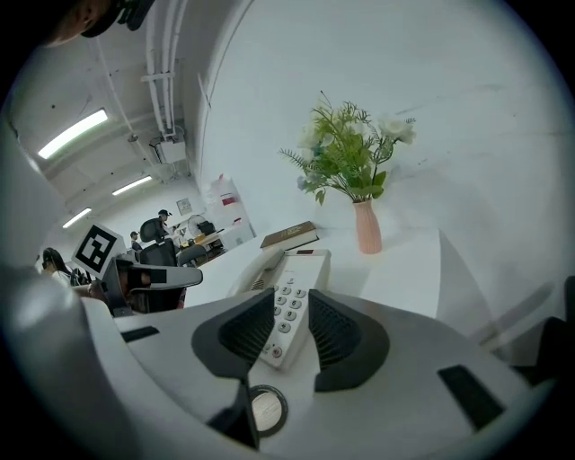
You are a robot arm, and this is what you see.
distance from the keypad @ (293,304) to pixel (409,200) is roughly thirty-eight centimetres
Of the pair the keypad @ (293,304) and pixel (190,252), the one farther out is pixel (190,252).
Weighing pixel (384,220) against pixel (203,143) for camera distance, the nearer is pixel (384,220).
